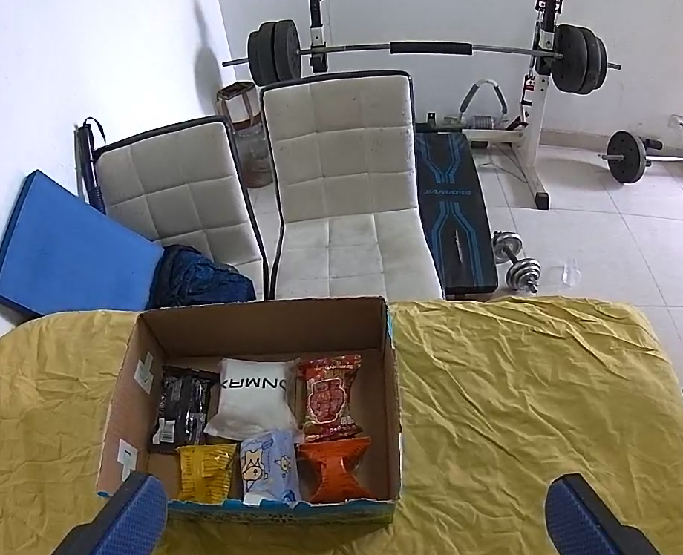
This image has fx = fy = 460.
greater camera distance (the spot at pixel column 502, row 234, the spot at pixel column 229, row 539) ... The spot at pixel column 502, row 234.
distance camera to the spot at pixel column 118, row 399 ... 49.8 centimetres.
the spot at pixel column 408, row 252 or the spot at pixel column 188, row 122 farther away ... The spot at pixel column 408, row 252.
